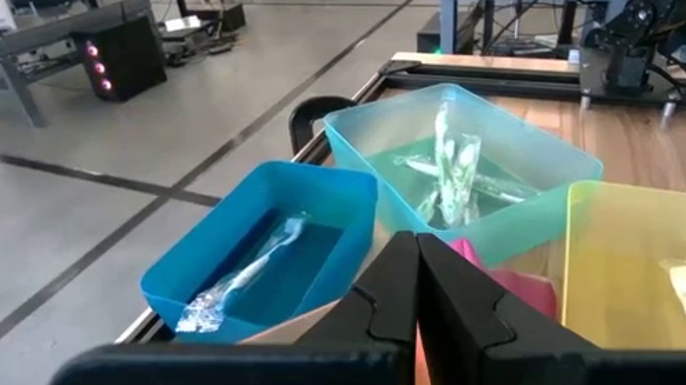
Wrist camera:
Query: I'd like the distance from the camera to the spot at (180, 271). Tell me briefly.
Result: About 0.37 m.
Query: The spot at (398, 22) or the spot at (119, 318), which one's closer? Tell me briefly.
Result: I'd say the spot at (119, 318).
Query: What's the depth of the spot at (460, 169) in this frame? Tell me briefly.
Result: About 0.47 m.
Query: Tell me the distance between the spot at (316, 160) and the spot at (119, 318). Tell me briefly.
Result: I get 1.30 m.
